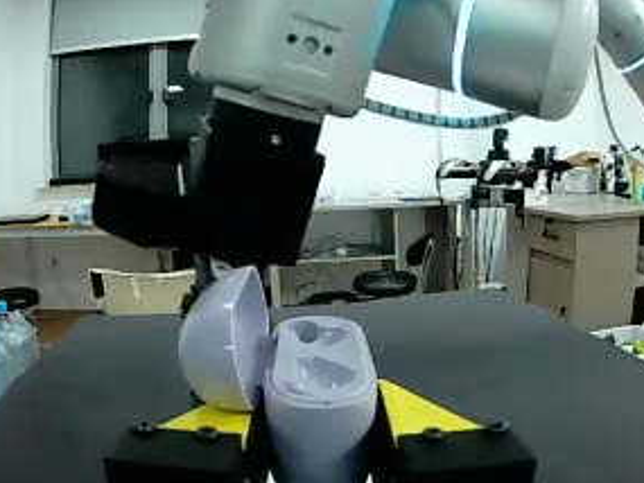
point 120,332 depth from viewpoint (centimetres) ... 61
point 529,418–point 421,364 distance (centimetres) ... 15
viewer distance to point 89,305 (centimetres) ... 275
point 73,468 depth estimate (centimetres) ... 30
